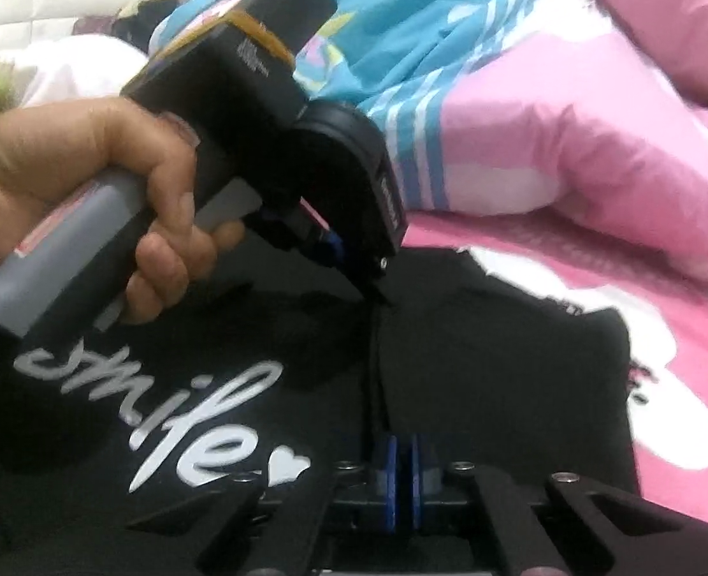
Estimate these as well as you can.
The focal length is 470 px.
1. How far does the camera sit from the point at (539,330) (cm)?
approximately 28.2 cm
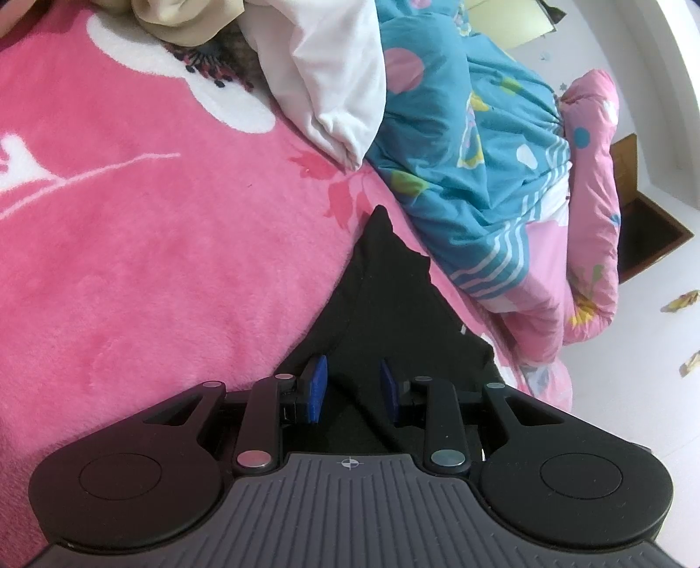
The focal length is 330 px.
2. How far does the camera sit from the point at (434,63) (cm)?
approximately 30.7 cm
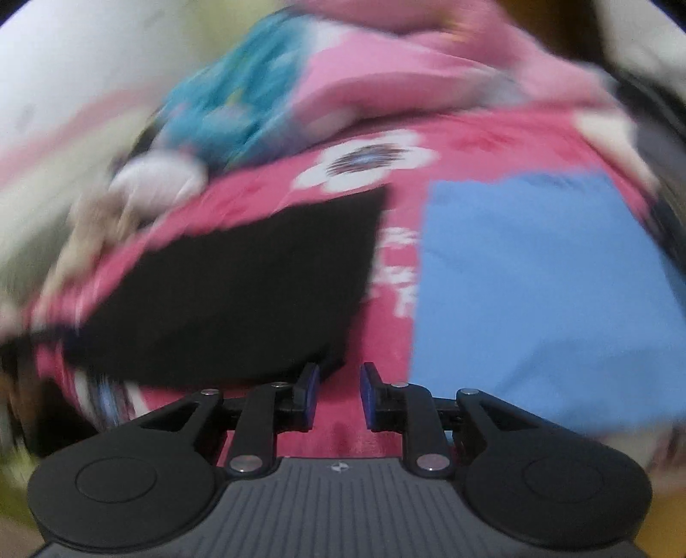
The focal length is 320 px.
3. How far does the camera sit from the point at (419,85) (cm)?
approximately 53.2 cm
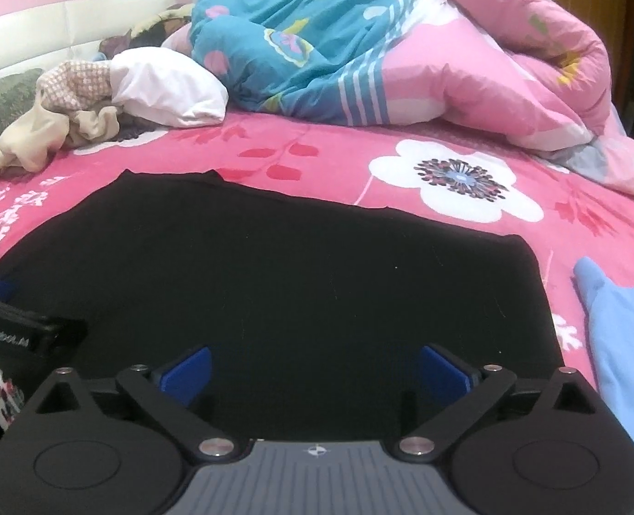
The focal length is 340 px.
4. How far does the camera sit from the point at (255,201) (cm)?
approximately 32.4 cm
